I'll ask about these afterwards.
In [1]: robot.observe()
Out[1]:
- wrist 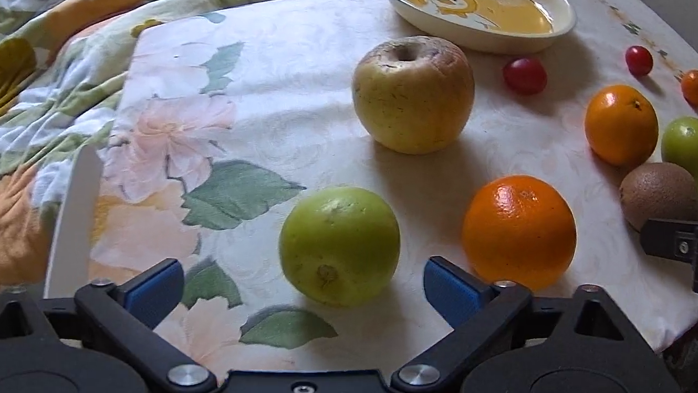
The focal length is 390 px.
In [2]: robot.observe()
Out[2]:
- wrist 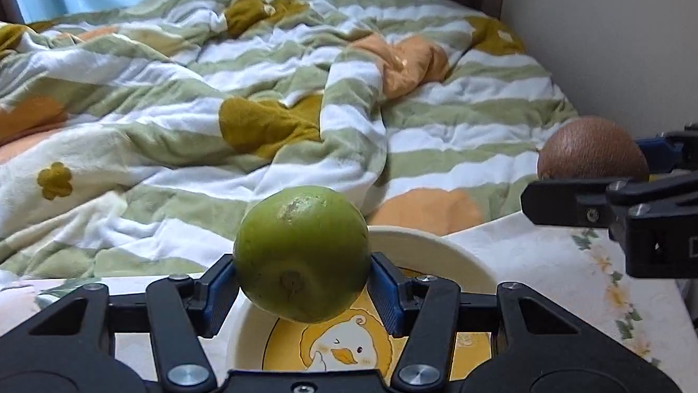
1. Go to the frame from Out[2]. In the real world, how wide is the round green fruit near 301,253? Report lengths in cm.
~4.5 centimeters
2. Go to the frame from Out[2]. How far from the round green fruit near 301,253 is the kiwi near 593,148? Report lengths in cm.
~11.6 centimeters
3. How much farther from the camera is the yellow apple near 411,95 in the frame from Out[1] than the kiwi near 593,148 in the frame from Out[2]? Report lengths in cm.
6.4 centimeters
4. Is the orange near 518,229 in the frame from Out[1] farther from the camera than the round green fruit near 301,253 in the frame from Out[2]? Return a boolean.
true
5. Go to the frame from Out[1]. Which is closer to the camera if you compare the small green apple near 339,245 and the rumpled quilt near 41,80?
the small green apple
